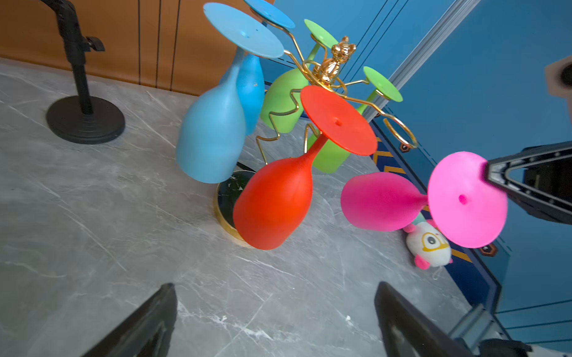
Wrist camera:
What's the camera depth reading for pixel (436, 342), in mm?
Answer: roughly 67 millimeters
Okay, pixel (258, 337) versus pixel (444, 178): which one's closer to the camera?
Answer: pixel (444, 178)
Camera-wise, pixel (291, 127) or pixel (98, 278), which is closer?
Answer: pixel (98, 278)
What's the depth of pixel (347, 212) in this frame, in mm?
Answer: roughly 318 millimeters
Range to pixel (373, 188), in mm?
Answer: roughly 276 millimeters
